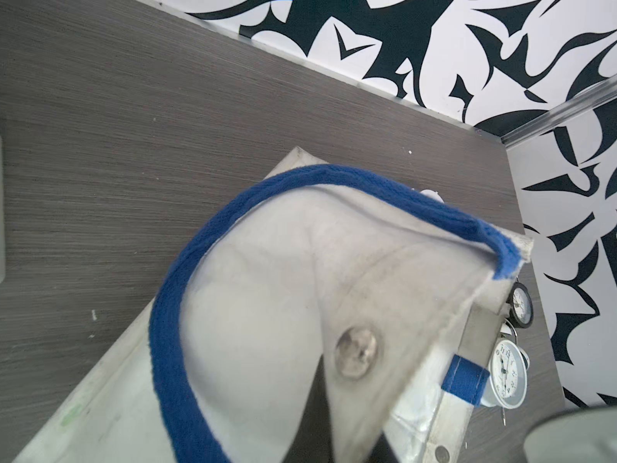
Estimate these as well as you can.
Give me the range from the camera to the spot at pixel (566,306). About 60.8 cm.
the spot at pixel (61,322) or the spot at pixel (547,110) nearer to camera The spot at pixel (61,322).
Which is the far one, the spot at pixel (561,81) or the spot at pixel (48,274)? The spot at pixel (561,81).
Along the viewing direction, how far away is the spot at pixel (118,106)? About 32.4 cm.
Can you estimate how far the spot at pixel (561,81) is from the spot at pixel (61,322)? About 94.6 cm.
What's the distance to the spot at pixel (105,291) from the camera position? About 28.4 cm.
